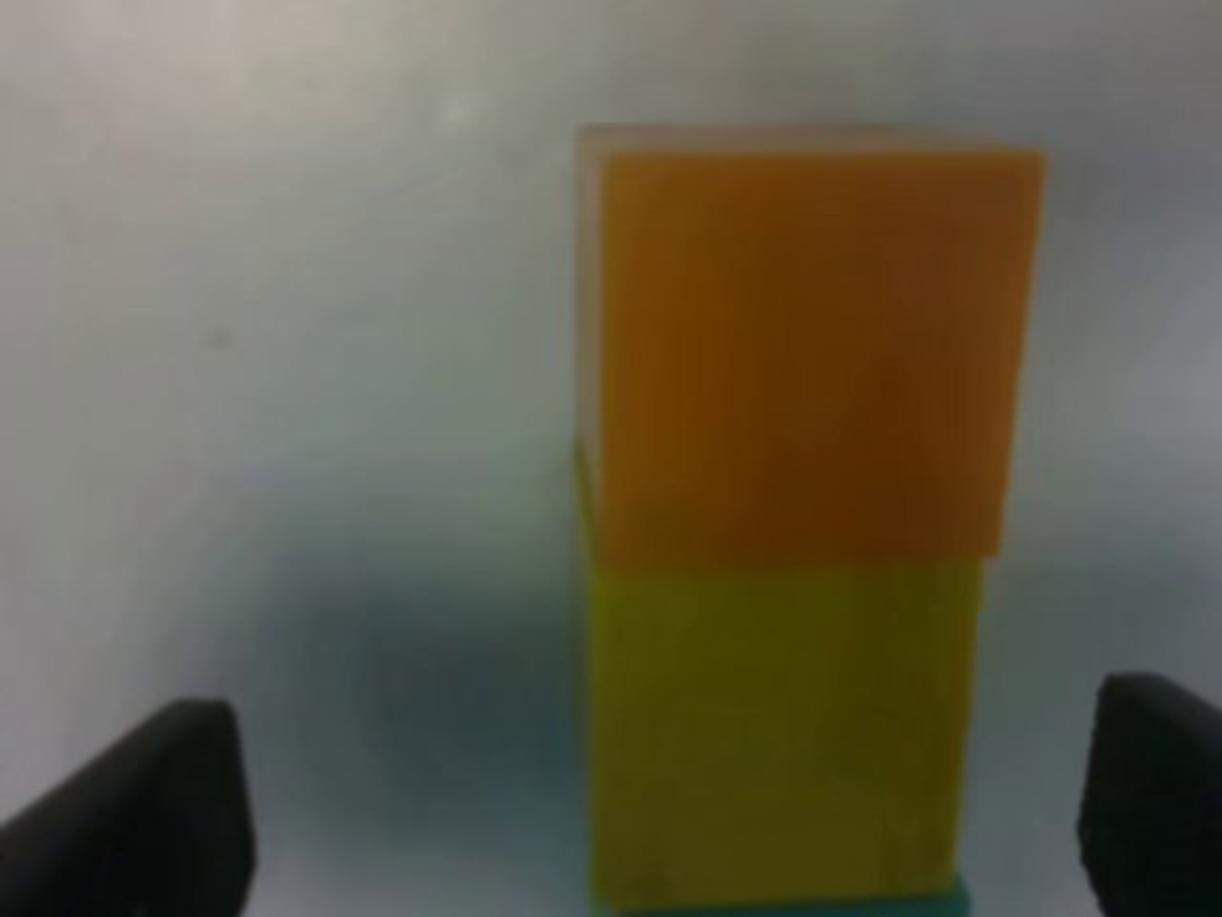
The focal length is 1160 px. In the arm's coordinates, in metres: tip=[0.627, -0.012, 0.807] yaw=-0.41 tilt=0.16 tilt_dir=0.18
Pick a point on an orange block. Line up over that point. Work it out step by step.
Orange block: at (812, 342)
Spot straight below the gripper: (636, 742)
Offset right in the picture ≈ 0.015 m
Offset up in the picture ≈ 0.043 m
Picture right, in the arm's axes = (cos(yaw), sin(yaw)) = (cos(-0.41), sin(-0.41)) = (0.917, -0.399)
Picture up, in the arm's axes = (-sin(yaw), cos(yaw)) = (0.399, 0.917)
Move = offset right × picture right + offset up × picture up = 0.015 × (0.917, -0.399) + 0.043 × (0.399, 0.917) = (0.031, 0.033) m
Goal = tip + move = (0.627, -0.012) + (0.031, 0.033) = (0.658, 0.021) m
Distance to move = √(0.031² + 0.033²) = 0.045 m
Lined up to begin with (within 0.02 m)? 0.045 ≥ 0.02, so no
